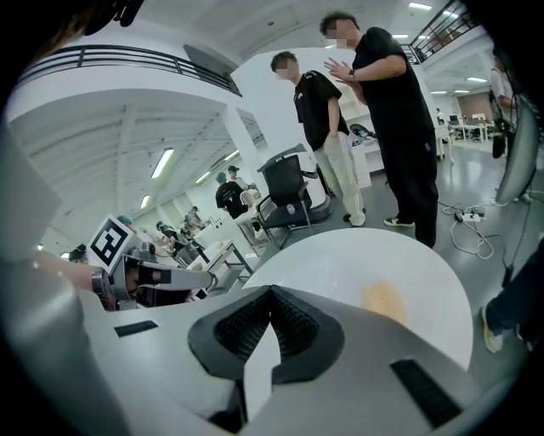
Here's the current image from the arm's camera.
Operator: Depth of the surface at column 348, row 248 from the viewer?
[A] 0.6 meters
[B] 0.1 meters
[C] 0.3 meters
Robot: [C]
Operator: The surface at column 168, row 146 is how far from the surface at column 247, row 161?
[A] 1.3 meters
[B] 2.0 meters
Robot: [B]
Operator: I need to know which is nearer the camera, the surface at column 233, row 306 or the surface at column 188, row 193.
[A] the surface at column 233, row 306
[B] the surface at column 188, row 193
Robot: [A]
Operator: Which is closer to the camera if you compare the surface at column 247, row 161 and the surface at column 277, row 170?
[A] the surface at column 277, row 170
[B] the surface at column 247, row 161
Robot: [A]
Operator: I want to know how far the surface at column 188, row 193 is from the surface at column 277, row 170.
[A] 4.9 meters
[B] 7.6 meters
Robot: [A]
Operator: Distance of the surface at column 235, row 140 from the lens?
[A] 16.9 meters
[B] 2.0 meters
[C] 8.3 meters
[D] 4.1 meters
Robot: [B]
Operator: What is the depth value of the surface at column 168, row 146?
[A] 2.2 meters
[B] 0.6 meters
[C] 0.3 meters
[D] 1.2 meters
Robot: [A]
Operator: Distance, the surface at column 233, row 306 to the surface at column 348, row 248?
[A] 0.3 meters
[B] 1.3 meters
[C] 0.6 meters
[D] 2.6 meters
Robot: [A]
